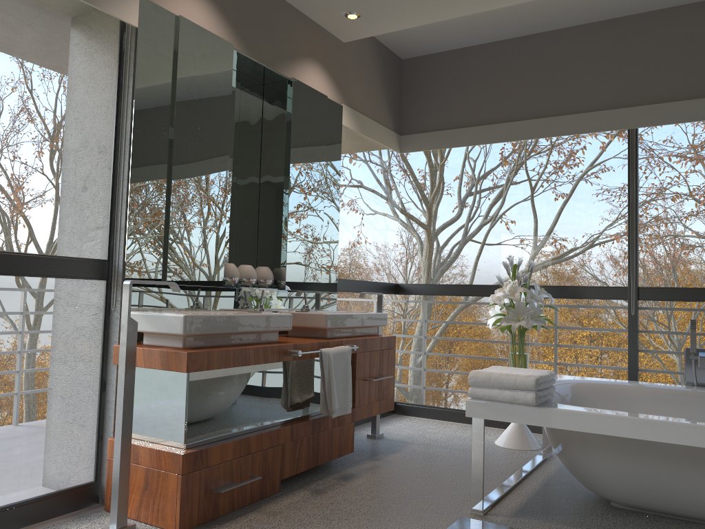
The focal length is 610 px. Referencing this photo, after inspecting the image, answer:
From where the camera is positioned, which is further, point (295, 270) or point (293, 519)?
point (295, 270)

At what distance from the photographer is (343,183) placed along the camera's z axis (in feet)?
21.7

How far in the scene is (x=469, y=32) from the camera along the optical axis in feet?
15.3

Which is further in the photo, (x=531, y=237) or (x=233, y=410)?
(x=531, y=237)

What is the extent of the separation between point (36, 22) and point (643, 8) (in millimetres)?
6369

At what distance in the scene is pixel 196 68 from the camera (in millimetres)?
3106

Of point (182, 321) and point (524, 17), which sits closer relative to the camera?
point (182, 321)

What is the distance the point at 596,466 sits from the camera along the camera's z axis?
275 cm

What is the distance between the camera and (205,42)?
316 cm

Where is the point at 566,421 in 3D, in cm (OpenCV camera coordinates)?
(89, 68, 255)

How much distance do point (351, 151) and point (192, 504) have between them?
7849mm

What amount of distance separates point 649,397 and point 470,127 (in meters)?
2.44

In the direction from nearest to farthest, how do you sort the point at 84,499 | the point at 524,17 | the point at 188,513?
the point at 188,513 → the point at 84,499 → the point at 524,17

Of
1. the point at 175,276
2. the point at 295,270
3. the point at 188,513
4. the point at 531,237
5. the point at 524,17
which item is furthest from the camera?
the point at 531,237

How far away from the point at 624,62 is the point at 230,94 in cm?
281

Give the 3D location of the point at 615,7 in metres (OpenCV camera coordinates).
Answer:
(1.82, -1.73, 4.22)

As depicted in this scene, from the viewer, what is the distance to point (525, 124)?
15.2 feet

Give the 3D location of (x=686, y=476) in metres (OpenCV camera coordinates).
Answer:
(1.39, 0.91, 2.55)

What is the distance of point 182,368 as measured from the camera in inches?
96.1

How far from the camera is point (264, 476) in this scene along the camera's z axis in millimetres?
2841

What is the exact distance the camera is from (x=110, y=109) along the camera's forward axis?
6932 mm

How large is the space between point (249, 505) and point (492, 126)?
3.32 metres

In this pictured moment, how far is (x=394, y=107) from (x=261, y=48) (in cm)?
173
